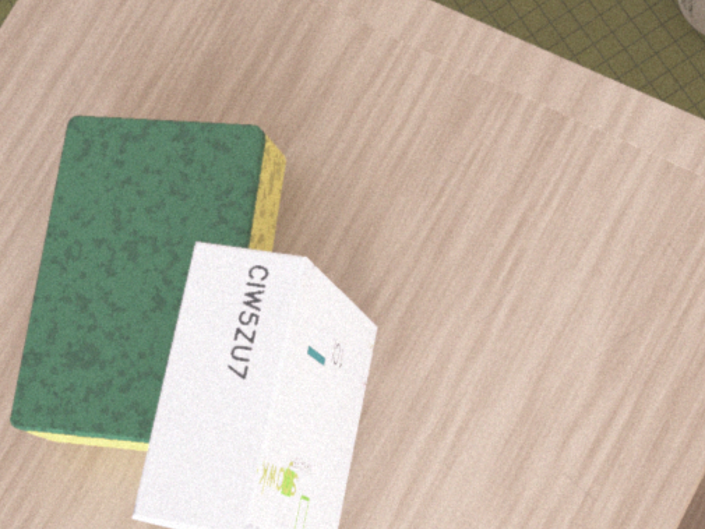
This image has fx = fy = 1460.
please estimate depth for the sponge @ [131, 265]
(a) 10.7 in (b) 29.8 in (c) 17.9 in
(c) 17.9 in
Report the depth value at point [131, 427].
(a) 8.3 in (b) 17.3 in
(b) 17.3 in
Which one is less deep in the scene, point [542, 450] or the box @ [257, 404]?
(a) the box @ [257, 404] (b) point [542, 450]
(a) the box @ [257, 404]
